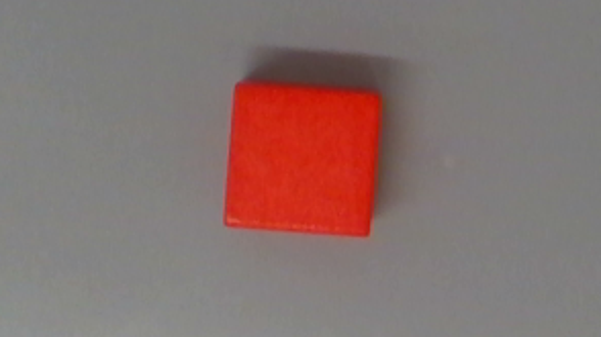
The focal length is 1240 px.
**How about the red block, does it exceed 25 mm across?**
Yes.

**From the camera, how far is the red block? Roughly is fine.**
375 mm.

